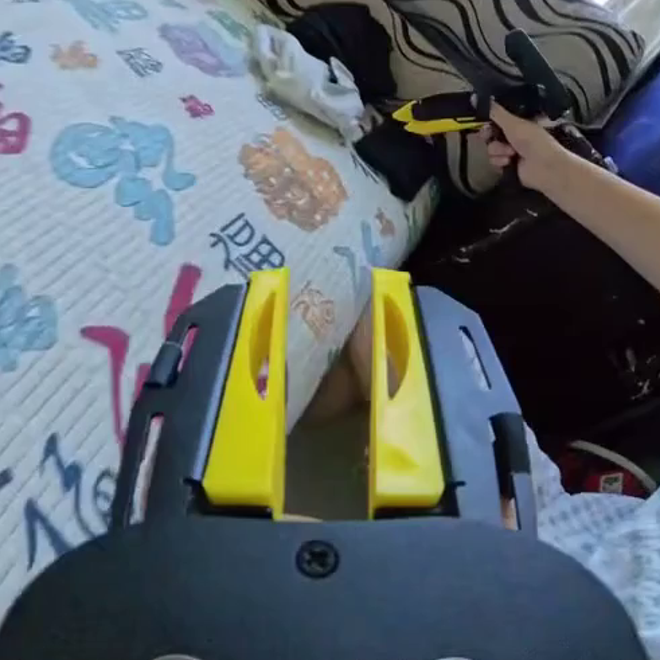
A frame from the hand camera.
Q: How far back from the lens is the point at (448, 168)?
a. 17.4 inches
b. 37.8 inches
A: b
Q: Which of the point at (496, 303) and the point at (339, 338) is the camera farther from?
a. the point at (496, 303)
b. the point at (339, 338)
A: a
Q: Is distance camera to the point at (444, 209) smaller than 60 inches?
a. No
b. Yes
A: b
Q: Relative to the point at (97, 59), how far back does the point at (516, 24) sit?
a. 11.0 inches
b. 5.5 inches
c. 2.8 inches
A: a
